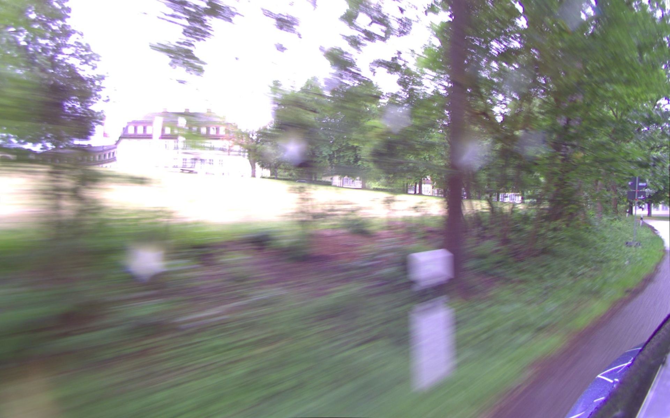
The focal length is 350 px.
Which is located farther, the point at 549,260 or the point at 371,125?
the point at 549,260

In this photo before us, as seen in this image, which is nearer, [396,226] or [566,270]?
[566,270]

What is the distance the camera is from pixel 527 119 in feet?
33.6

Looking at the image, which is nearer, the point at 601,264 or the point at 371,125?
the point at 371,125

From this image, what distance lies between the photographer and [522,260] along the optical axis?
8594 millimetres

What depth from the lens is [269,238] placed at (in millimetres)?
6893

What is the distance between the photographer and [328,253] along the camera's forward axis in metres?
6.86

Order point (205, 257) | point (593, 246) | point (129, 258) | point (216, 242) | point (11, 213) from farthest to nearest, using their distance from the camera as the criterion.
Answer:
point (593, 246) > point (11, 213) > point (216, 242) > point (205, 257) > point (129, 258)

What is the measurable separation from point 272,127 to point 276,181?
117 centimetres

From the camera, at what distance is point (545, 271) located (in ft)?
26.4

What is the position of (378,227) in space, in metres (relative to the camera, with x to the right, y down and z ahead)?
(1.45, 0.65, 10.37)

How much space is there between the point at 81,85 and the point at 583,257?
11.7m

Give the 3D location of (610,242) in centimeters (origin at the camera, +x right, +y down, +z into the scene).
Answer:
(978, 125, 1211)

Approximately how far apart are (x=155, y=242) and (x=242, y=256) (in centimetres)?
171

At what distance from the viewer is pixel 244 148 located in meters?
6.53

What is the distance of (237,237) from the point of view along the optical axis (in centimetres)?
717

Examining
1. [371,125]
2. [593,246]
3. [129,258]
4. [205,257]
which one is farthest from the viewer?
[593,246]

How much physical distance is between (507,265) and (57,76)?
821 centimetres

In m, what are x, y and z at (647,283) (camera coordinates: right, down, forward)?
(6.44, 1.53, 7.05)

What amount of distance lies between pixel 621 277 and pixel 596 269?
165 cm

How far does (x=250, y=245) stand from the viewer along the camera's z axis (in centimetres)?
673

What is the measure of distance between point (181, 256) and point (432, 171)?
438cm

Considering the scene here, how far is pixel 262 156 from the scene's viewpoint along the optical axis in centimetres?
736
